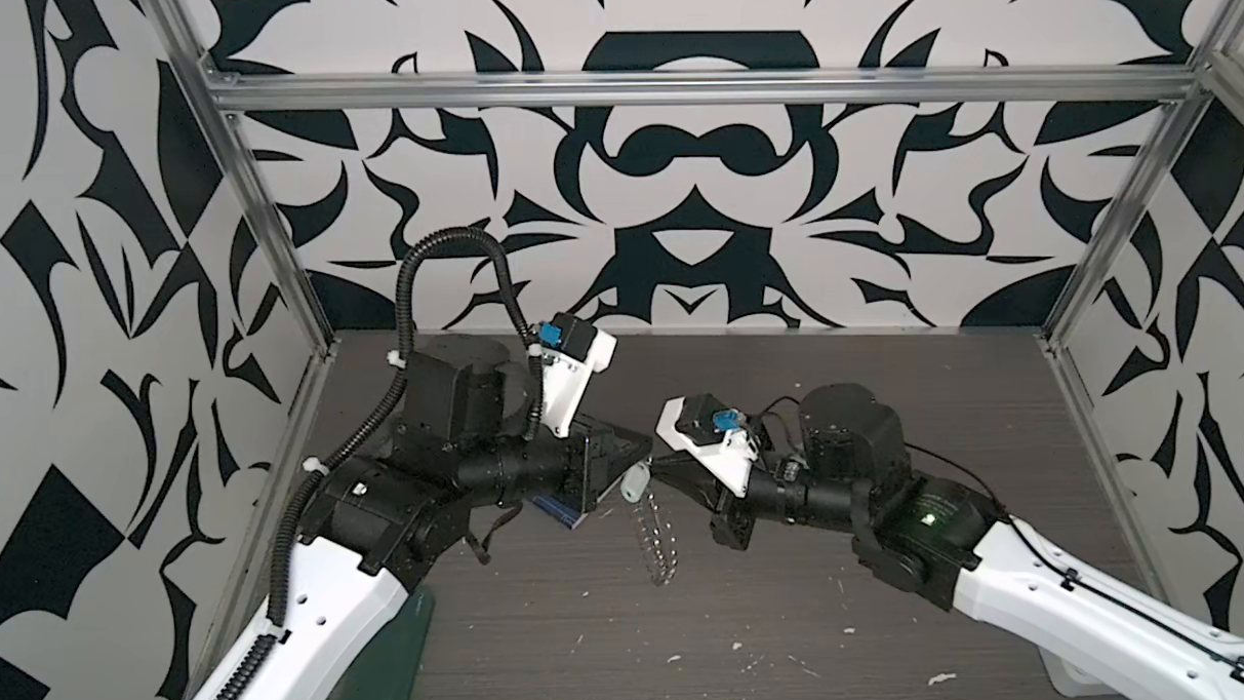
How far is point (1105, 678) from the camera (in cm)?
48.8
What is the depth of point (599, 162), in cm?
105.0
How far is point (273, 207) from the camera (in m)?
1.080
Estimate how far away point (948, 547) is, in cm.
52.7
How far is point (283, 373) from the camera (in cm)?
111.9
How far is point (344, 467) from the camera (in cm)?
49.7
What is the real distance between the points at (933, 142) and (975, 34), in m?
0.138
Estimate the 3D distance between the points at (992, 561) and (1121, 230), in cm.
80.8
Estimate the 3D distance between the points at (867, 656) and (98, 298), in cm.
91.0
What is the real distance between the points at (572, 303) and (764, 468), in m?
0.686
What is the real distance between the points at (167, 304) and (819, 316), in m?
0.909
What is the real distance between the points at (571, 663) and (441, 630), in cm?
16.2
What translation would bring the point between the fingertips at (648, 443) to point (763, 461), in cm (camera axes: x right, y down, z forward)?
9.3, 1.2, -5.4
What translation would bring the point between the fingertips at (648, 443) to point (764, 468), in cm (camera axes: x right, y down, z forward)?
9.3, 1.7, -6.0
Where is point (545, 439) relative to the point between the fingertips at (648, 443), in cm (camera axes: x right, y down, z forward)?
-7.8, -0.7, -8.9
